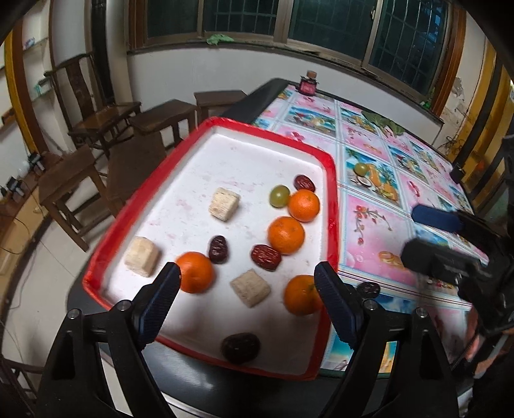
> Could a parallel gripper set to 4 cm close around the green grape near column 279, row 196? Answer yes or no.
yes
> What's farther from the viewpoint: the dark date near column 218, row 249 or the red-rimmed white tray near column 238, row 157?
the red-rimmed white tray
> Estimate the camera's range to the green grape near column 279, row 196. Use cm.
22.0 cm
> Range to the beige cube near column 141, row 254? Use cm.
14.9 cm
